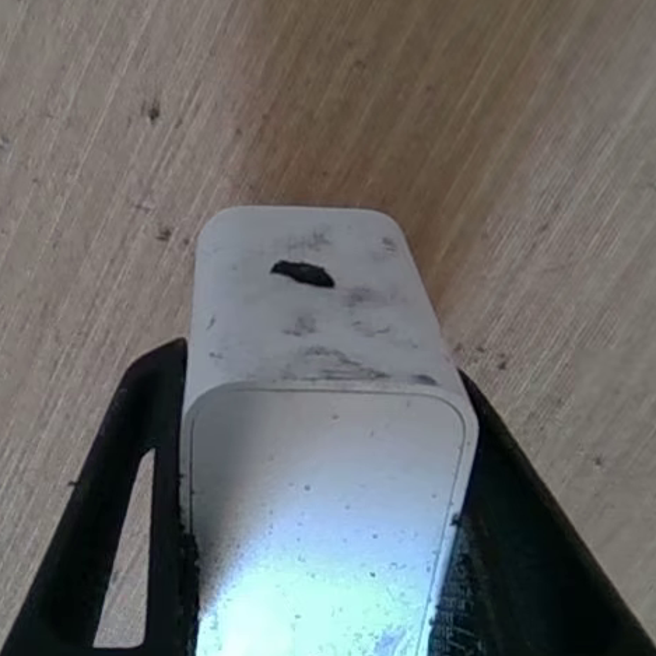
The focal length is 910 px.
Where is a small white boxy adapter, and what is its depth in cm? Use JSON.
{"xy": [332, 423], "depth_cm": 9.2}
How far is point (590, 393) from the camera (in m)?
0.14
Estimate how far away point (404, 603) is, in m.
0.10
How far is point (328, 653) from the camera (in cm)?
10.5
